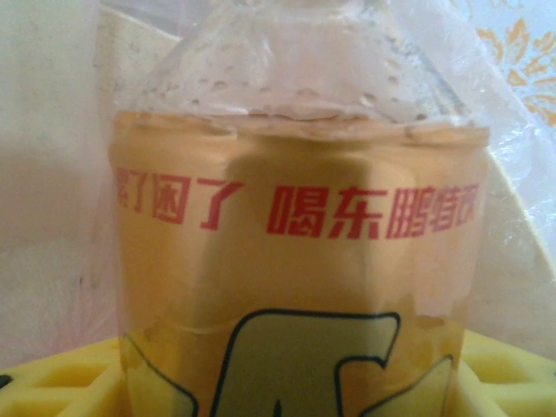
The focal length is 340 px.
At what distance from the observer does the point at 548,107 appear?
0.525 feet

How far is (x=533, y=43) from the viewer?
0.482 feet

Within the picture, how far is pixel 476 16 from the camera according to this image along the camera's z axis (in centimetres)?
15.1

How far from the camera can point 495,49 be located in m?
0.155

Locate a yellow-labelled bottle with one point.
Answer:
[296,287]

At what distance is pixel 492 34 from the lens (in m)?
0.152
